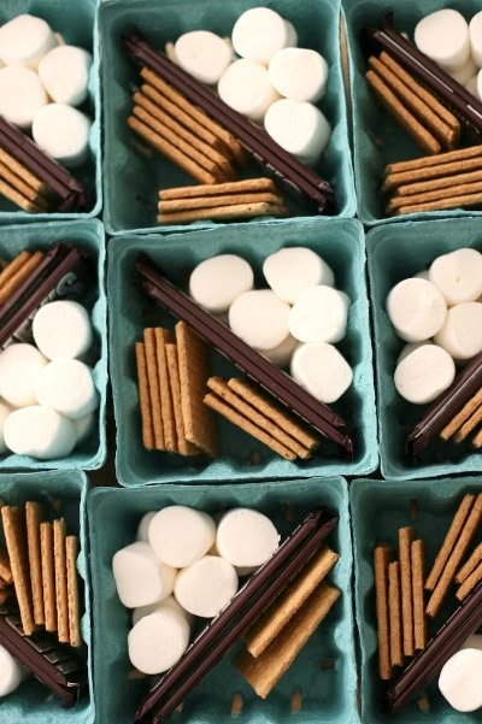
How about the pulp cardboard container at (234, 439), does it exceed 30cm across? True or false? False.
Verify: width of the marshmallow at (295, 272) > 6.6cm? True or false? False.
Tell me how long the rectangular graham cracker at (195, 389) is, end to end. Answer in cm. About 6.8cm.
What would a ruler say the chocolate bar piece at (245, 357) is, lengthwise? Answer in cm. About 14.3cm.
